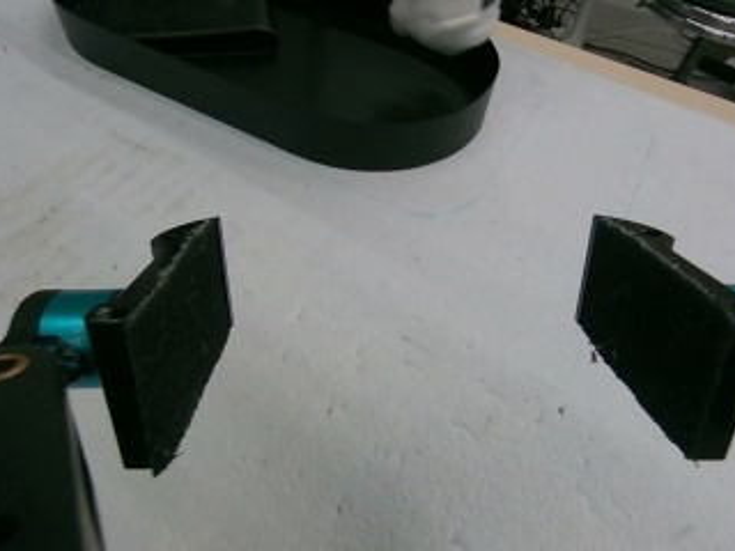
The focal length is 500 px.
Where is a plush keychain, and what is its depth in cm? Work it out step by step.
Pixel: (449, 24)
Edges: (396, 27), (492, 27)
Span in pixels = 492 − 396 = 96 px
Real span ≈ 5.6 cm
Distance from the camera = focal length × real span ÷ span in pixels = 500 × 5.6 ÷ 96 = 29.2 cm
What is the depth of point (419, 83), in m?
0.318
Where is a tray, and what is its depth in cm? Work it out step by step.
Pixel: (364, 102)
Edges: (72, 45), (485, 109)
Span in pixels = √((485 − 72)² + (109 − 45)²) = 418 px
Real span ≈ 25.0 cm
Distance from the camera = focal length × real span ÷ span in pixels = 500 × 25.0 ÷ 418 = 29.9 cm
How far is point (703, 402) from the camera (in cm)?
7.7
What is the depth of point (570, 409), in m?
0.187
